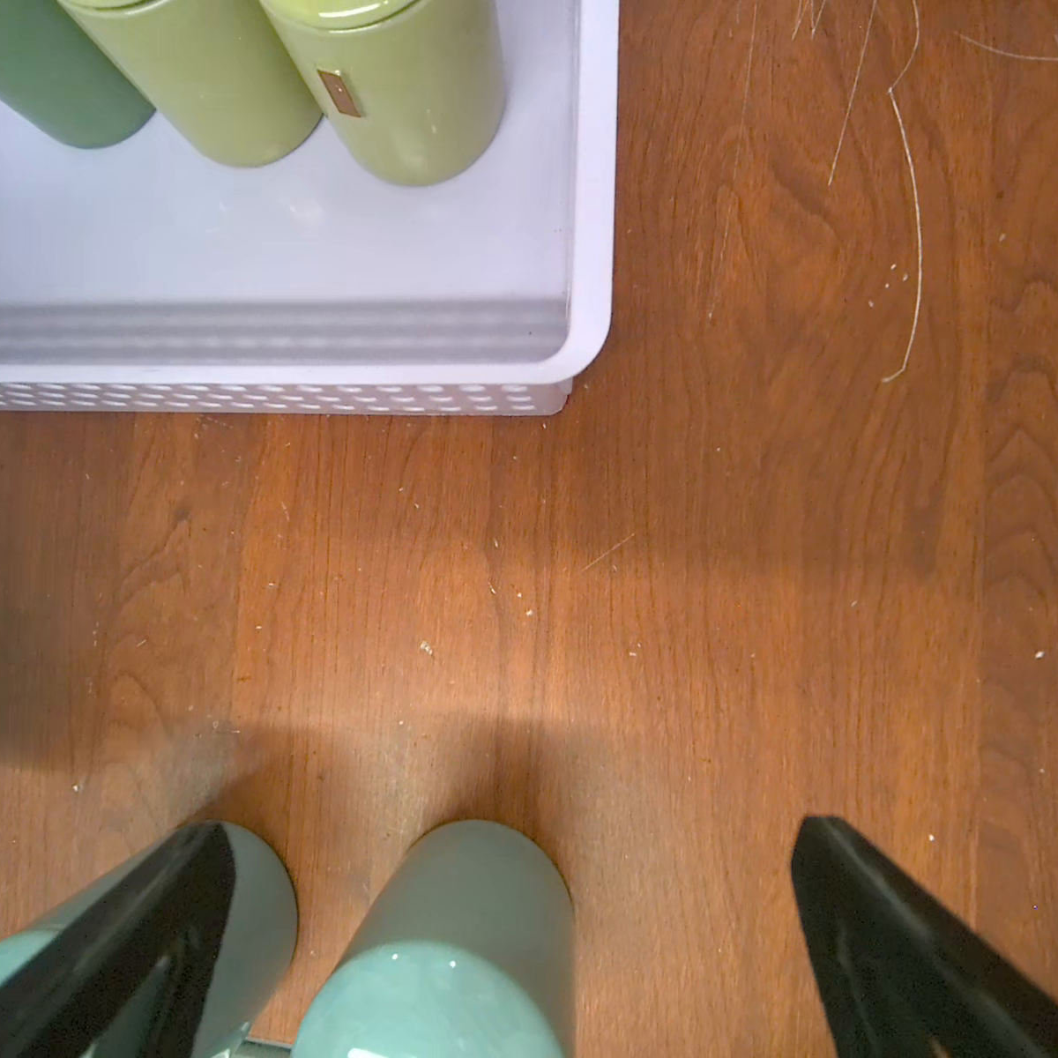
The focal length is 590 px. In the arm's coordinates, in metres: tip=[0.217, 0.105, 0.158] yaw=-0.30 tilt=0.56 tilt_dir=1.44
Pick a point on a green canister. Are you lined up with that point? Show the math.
Green canister: at (399, 63)
Where the gripper would land: (557, 690)
Error right in the picture ≈ -0.050 m
Error up in the picture ≈ 0.202 m
Picture right, in the arm's axes = (cos(yaw), sin(yaw)) = (cos(-0.30), sin(-0.30)) = (0.955, -0.296)
Picture up, in the arm's axes = (-sin(yaw), cos(yaw)) = (0.296, 0.955)
Move = error right × picture right + error up × picture up = -0.050 × (0.955, -0.296) + 0.202 × (0.296, 0.955) = (0.012, 0.208) m
New position = tip + move = (0.217, 0.105) + (0.012, 0.208) = (0.229, 0.313) m
Distance to move = √(0.012² + 0.208²) = 0.208 m
Lined up (within 0.02 m)? 0.208 ≥ 0.02, so no
